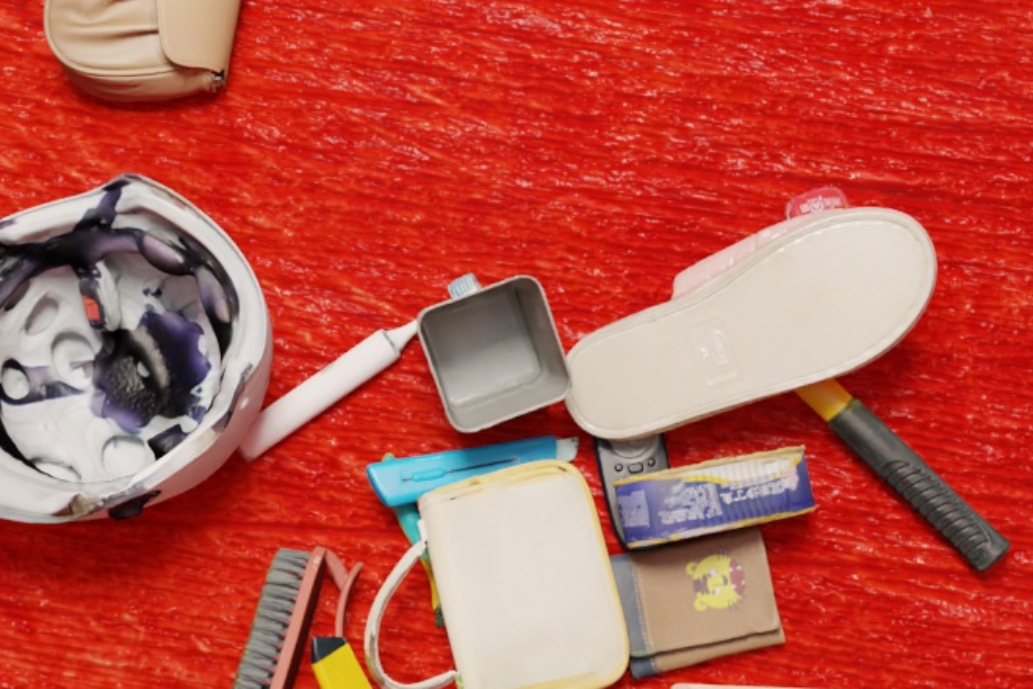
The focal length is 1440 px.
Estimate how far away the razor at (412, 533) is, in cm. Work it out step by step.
Opposite edges: (416, 458), (439, 626)
Physical size across the line of sight ~ 12.3 cm
Size in pixels = sqrt((439 - 416)**2 + (626 - 458)**2) = 170 px
Depth = focal length * physical size / size in pixels = 1440 * 12.3 / 170 = 104.2 cm
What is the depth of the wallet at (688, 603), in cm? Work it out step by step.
Opposite edges: (624, 617), (772, 586)
Physical size across the line of sight ~ 10.8 cm
Size in pixels = sqrt((772 - 624)**2 + (617 - 586)**2) = 151 px
Depth = focal length * physical size / size in pixels = 1440 * 10.8 / 151 = 103.0 cm
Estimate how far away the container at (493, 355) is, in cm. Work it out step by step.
Opposite edges: (464, 276), (512, 419)
Physical size across the line of sight ~ 10.7 cm
Size in pixels = sqrt((512 - 464)**2 + (419 - 276)**2) = 151 px
Depth = focal length * physical size / size in pixels = 1440 * 10.7 / 151 = 102.0 cm
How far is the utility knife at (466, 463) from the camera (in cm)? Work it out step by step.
Opposite edges: (371, 486), (577, 440)
Physical size across the line of sight ~ 15.4 cm
Size in pixels = sqrt((577 - 371)**2 + (486 - 440)**2) = 211 px
Depth = focal length * physical size / size in pixels = 1440 * 15.4 / 211 = 105.1 cm
